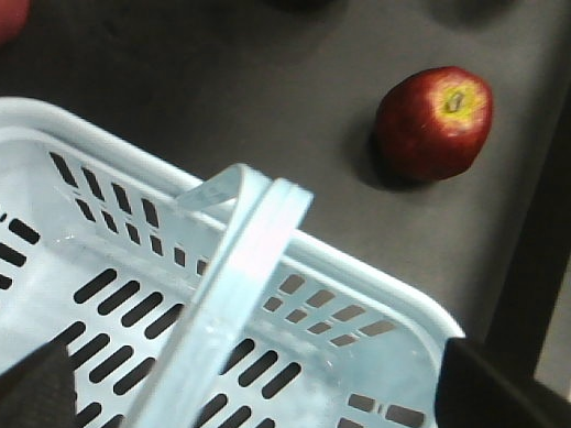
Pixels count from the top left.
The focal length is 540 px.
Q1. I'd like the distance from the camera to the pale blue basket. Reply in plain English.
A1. The pale blue basket sits about 26.0cm away.

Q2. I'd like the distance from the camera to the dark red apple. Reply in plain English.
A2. The dark red apple sits about 34.8cm away.

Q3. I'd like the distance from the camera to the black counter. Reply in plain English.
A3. The black counter sits about 43.1cm away.

